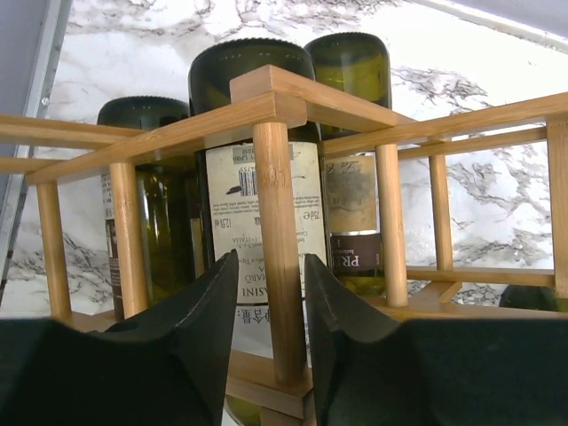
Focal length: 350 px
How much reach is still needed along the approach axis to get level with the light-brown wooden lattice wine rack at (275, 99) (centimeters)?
2.4 centimeters
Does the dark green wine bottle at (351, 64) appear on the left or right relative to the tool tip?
Right
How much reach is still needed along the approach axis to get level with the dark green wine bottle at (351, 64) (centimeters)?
15.3 centimeters
